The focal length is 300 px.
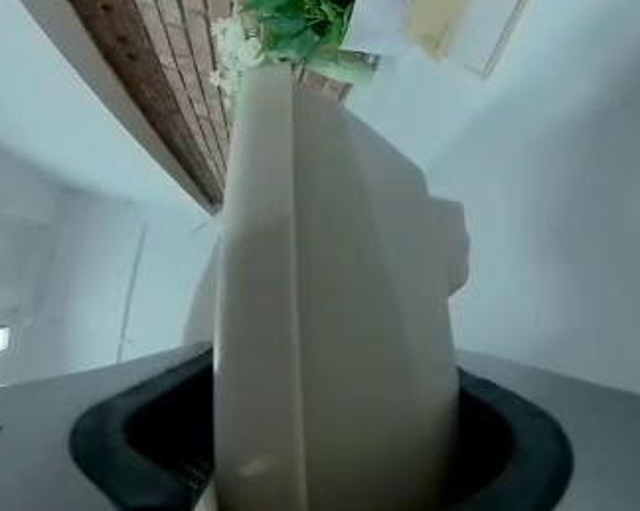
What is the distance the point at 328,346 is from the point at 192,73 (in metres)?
0.915

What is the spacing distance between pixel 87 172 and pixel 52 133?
82.7 cm

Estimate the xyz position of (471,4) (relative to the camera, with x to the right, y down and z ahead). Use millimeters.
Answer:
(109, -171, 149)

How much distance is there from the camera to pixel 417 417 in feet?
0.244

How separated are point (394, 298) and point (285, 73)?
73 millimetres

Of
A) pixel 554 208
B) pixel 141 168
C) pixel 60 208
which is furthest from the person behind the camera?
pixel 60 208

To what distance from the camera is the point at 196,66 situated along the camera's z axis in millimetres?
677

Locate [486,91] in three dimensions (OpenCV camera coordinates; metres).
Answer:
(0.132, -0.123, 0.191)

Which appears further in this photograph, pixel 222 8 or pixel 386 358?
pixel 222 8

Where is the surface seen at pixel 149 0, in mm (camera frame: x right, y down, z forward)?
(-371, -522, 432)

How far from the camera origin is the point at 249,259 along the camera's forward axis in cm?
6.7

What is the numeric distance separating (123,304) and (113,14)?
299.5 centimetres

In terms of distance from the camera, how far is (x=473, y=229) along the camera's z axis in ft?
0.674

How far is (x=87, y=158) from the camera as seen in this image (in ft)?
4.417

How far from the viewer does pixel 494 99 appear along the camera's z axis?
183 mm

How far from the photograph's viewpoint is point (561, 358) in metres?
0.124

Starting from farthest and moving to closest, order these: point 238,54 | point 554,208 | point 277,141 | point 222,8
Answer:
1. point 222,8
2. point 238,54
3. point 554,208
4. point 277,141

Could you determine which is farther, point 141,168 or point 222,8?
point 141,168

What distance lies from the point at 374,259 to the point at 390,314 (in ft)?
0.050

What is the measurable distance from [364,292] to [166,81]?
1003 millimetres

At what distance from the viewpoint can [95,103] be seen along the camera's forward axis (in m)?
0.664

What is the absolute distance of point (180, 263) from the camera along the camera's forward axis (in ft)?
9.592

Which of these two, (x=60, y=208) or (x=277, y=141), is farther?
(x=60, y=208)
